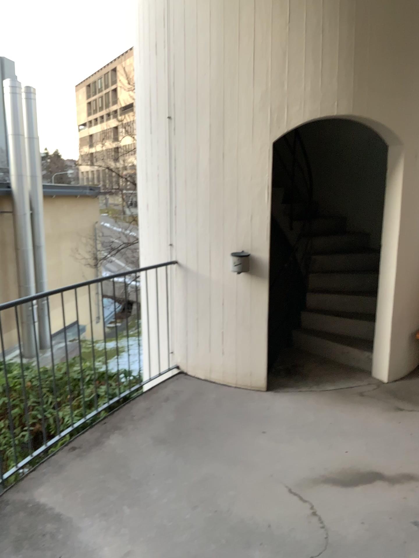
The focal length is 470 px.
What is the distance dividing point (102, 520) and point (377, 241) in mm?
3036

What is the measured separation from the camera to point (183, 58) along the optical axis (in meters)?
3.75

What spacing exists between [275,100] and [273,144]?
86 cm

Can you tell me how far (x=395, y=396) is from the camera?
3770 millimetres

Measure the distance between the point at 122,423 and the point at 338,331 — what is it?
249cm

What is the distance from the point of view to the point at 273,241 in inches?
188

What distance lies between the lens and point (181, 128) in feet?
12.6

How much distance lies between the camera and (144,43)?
4109mm

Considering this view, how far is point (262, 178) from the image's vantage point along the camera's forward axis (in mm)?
3568

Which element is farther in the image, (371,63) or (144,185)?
(144,185)

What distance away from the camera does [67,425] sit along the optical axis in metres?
3.08

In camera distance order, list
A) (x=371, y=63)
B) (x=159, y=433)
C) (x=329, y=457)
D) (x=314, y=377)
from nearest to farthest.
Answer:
(x=329, y=457) → (x=159, y=433) → (x=371, y=63) → (x=314, y=377)

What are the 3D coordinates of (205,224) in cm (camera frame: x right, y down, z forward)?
(-3, -40, 384)

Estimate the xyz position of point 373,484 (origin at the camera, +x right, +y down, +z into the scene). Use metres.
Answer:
(0.93, 1.19, 2.64)

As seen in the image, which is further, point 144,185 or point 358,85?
point 144,185

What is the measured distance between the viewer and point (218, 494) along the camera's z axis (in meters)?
2.52

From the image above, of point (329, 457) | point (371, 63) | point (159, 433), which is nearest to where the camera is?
point (329, 457)

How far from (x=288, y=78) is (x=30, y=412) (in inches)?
114

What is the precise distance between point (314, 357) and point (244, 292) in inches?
52.0

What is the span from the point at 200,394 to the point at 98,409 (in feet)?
2.81

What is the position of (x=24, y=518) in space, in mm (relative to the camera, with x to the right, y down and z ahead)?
(-921, 1229, 2332)

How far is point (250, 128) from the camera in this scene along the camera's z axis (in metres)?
3.55

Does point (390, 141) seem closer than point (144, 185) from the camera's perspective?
Yes
